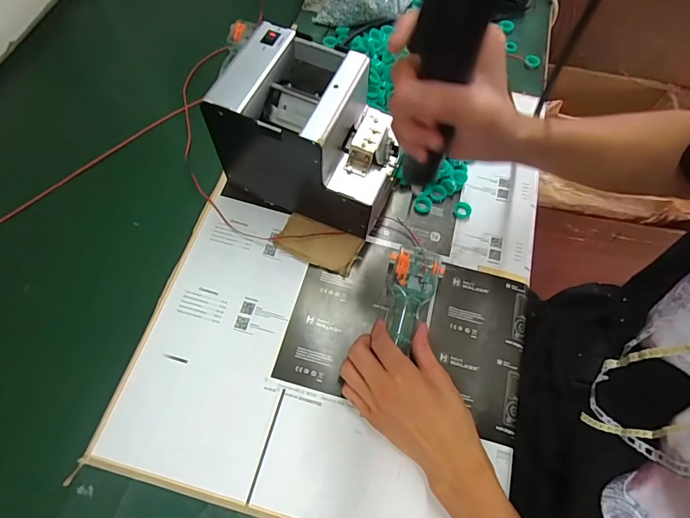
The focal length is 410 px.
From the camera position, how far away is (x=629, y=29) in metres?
0.885

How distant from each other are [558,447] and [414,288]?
0.223 meters

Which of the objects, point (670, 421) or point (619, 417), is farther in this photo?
point (619, 417)

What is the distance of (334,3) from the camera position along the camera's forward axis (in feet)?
2.068

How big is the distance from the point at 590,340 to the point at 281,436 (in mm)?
354

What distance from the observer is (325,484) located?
390 millimetres

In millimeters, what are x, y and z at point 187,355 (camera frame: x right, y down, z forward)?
(-164, 101, 430)

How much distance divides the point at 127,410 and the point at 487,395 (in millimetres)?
363

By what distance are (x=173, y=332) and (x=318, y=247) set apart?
0.598 feet

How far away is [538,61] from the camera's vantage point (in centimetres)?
63.3

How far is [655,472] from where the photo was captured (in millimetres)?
319

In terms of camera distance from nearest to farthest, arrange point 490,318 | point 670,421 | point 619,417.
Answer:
point 670,421 → point 619,417 → point 490,318

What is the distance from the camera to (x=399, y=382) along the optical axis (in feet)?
1.201

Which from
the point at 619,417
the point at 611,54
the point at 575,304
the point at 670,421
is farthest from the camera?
the point at 611,54

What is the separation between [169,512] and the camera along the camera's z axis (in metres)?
0.375

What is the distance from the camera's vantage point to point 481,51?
0.283 metres

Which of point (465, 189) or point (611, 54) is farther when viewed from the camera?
point (611, 54)

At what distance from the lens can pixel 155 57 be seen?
953 millimetres

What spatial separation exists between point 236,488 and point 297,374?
0.116 m

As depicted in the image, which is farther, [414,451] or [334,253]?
[334,253]

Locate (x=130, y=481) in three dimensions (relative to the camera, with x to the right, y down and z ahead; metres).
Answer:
(-0.199, 0.207, 0.383)

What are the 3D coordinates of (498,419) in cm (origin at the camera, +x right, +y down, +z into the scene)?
(15.7, 16.4, 42.2)

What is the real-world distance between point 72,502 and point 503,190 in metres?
0.571
